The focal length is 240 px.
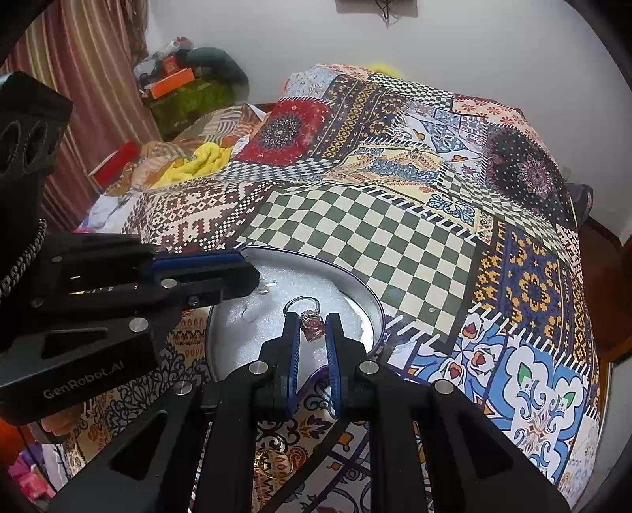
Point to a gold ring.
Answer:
[267, 460]

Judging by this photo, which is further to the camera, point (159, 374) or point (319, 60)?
point (319, 60)

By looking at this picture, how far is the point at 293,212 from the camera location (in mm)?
223

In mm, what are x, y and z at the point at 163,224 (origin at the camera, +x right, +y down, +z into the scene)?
(-172, -43, 251)

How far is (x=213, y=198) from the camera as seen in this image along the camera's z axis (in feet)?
0.84

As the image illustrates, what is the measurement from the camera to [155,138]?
1.39m

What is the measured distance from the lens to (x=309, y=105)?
1.568 feet

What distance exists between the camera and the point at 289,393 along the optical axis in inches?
2.79

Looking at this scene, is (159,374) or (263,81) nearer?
(159,374)

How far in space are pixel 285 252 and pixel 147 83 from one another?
6.075 ft

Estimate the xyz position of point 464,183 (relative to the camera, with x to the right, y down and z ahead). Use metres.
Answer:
(0.242, -0.120, 0.308)

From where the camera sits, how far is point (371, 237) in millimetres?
198

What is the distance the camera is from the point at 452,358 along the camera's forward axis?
0.442 feet

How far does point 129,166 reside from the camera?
2.406ft

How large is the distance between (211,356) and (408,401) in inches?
4.13

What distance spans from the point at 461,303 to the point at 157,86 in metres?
1.68

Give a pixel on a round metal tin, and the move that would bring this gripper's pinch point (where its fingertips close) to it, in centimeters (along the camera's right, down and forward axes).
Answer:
(375, 308), offset (3.7, -1.0, 0.3)

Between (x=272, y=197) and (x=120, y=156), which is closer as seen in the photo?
(x=272, y=197)

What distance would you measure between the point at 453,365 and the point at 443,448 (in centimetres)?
10.9

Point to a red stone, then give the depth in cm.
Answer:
(312, 330), 13.0 cm
